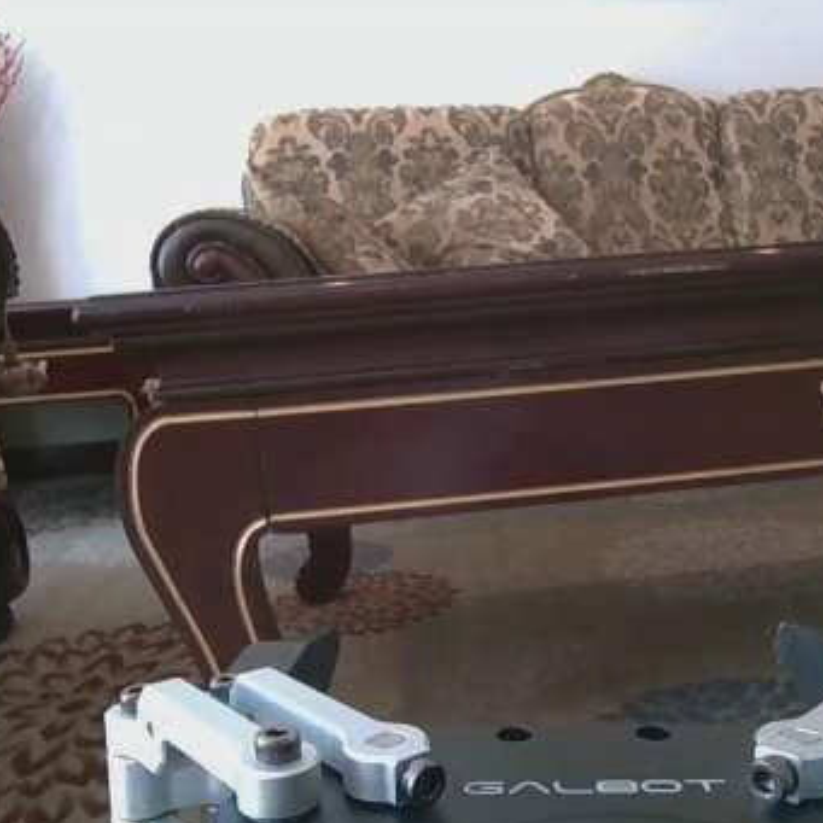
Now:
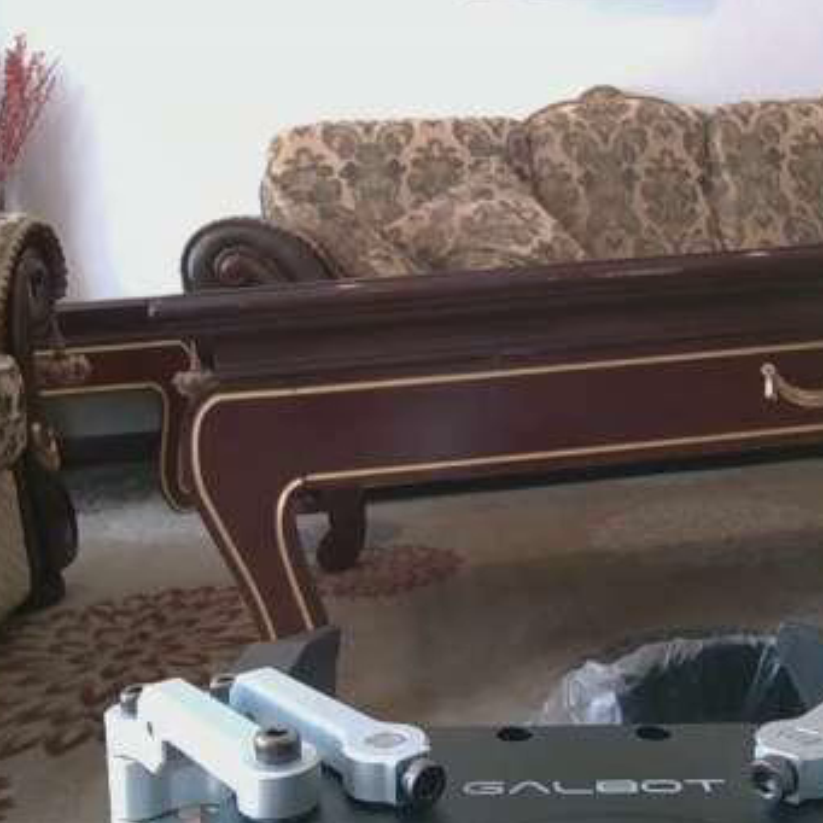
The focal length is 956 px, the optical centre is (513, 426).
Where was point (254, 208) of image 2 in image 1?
[234, 201]
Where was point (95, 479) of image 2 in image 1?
[63, 491]
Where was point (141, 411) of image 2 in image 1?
[114, 418]
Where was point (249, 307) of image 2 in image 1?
[197, 311]
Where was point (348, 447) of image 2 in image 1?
[321, 481]
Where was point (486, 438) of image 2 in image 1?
[488, 469]
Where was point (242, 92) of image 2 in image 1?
[223, 79]
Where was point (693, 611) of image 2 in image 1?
[722, 658]
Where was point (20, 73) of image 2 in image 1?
out of view
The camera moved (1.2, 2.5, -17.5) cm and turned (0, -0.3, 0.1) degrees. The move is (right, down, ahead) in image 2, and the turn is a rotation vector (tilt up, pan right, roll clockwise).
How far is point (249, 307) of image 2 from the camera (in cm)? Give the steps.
In image 1: (197, 311)
Lens distortion: small
With the camera's turn undone = (197, 311) rotated by (0, 0.3, -0.1) degrees = (202, 312)
Parallax in x = 202 - 249 = -47 px
Pixels from centre = 202 - 513 = -311 px
Depth = (focal length × move right - pixels from centre × move ahead) / parallax = (956 × 1.2 - (-311) × (-17.5)) / (-47) = (1147.2 - 5442.5) / (-47) = -4295.3 / (-47) = 91.4 cm
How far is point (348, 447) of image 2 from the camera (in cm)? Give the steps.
In image 1: (321, 481)
Lens distortion: small
With the camera's turn undone = (321, 481) rotated by (0, 0.3, -0.1) degrees = (326, 481)
Parallax in y = 481 - 447 = 34 px
Pixels from centre = 481 - 426 = 55 px
Depth = (focal length × move down - pixels from centre × move ahead) / parallax = (956 × 2.5 - 55 × (-17.5)) / 34 = (2390 - (-962.5)) / 34 = 3352.5 / 34 = 98.6 cm
